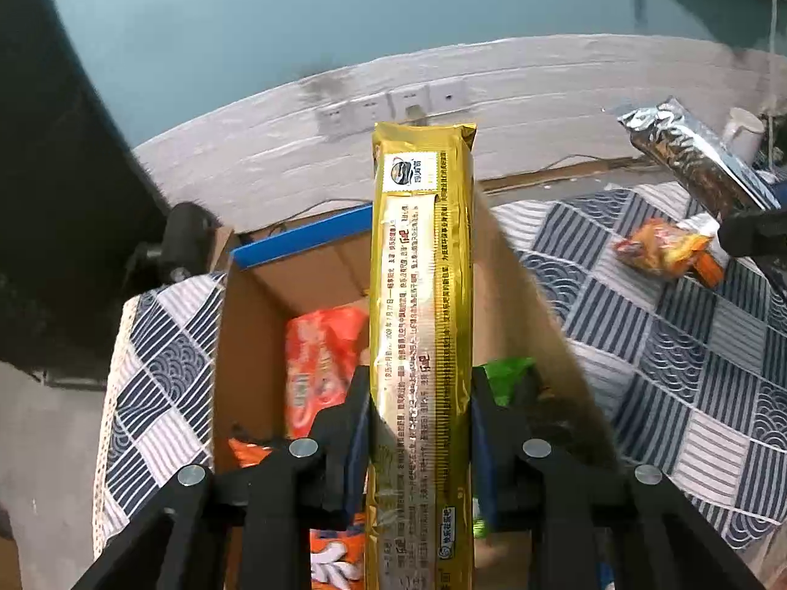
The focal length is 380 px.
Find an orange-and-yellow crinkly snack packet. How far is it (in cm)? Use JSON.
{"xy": [420, 506], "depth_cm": 9.0}
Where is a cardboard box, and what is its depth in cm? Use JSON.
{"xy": [314, 266], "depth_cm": 34.1}
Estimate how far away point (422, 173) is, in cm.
12.5
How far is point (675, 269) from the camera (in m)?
0.285
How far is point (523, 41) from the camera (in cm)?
66.6
